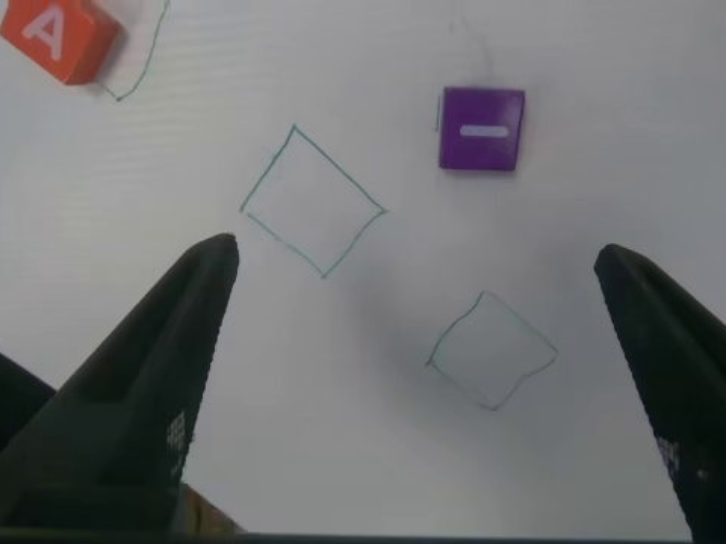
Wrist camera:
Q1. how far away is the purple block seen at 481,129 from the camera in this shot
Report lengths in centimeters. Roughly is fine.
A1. 18

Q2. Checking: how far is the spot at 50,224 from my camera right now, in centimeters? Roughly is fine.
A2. 24

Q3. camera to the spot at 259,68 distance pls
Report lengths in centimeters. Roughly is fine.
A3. 20

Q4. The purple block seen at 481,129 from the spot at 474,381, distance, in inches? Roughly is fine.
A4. 5

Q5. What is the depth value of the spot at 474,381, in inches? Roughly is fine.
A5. 10

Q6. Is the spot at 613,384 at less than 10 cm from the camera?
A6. No

